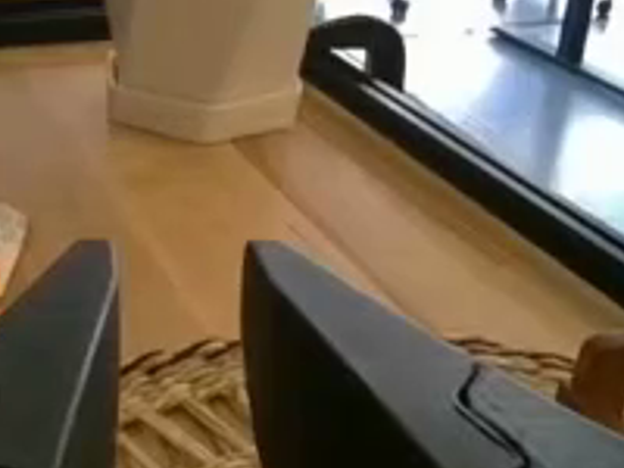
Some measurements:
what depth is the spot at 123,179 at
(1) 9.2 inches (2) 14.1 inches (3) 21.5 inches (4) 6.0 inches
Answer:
3
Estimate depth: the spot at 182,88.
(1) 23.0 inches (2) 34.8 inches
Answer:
1
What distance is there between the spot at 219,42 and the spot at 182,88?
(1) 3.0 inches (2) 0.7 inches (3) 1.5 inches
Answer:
3
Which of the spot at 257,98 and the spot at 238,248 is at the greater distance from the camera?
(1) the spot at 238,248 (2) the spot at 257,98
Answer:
2
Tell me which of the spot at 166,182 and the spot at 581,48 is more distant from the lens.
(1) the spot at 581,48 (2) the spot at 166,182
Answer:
1
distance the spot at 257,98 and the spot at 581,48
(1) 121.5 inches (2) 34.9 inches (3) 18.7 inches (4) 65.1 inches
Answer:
1
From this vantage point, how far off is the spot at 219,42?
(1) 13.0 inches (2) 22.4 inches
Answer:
2
